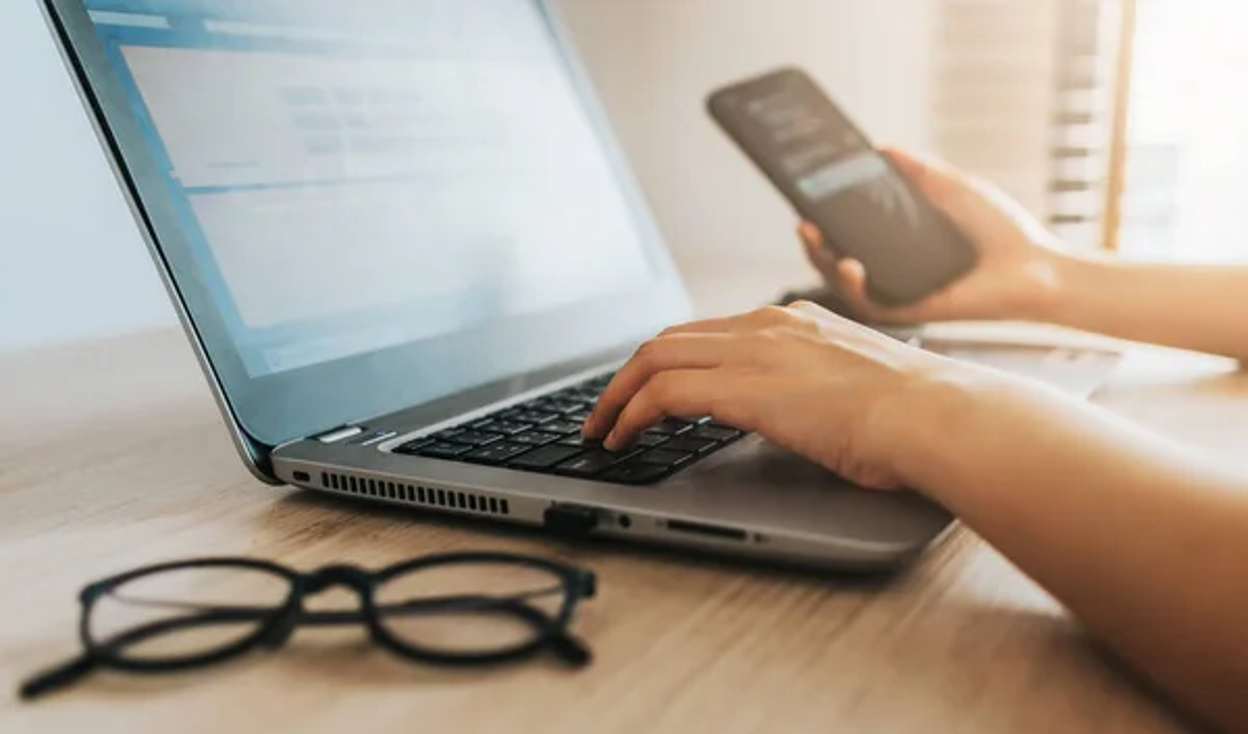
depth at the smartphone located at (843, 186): 89.5 cm
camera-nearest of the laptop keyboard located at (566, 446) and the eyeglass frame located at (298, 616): the eyeglass frame
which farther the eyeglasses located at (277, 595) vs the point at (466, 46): the point at (466, 46)
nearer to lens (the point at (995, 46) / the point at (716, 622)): the point at (716, 622)
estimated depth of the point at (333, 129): 68.5 cm
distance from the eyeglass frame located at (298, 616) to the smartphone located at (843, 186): 48.7 cm
